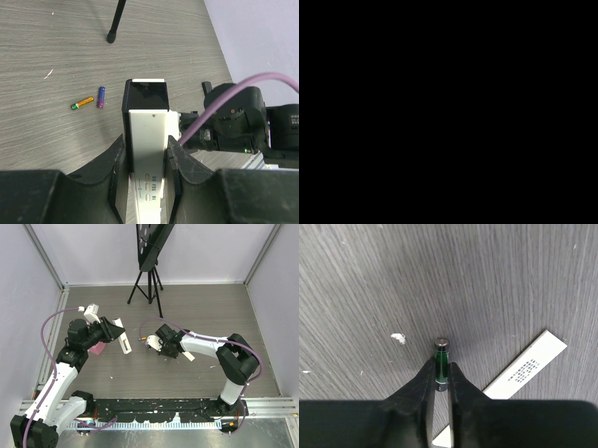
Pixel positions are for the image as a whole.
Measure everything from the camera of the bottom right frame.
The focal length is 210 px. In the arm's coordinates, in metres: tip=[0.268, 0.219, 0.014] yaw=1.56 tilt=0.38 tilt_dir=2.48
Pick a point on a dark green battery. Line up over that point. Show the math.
Dark green battery: at (441, 361)
Going straight down, the gripper lands at: (440, 364)
Offset right in the image ~ 0.000 m
Offset up in the image ~ 0.006 m
Image right, in the arm's axes = (cos(yaw), sin(yaw)) = (cos(1.56), sin(1.56)) = (0.011, 1.000)
Image up, in the arm's axes = (-sin(yaw), cos(yaw)) = (-1.000, 0.011)
Move = offset right * image right + offset up * image up = 0.000 * (0.011, 1.000) + 0.006 * (-1.000, 0.011) = (-0.006, 0.000) m
Target = tip + move = (0.268, 0.219) + (-0.006, 0.000) = (0.262, 0.219) m
Length of the move = sqrt((-0.006)**2 + 0.000**2) = 0.006 m
Lined up to begin with (within 0.02 m)? 0.006 < 0.02, so yes
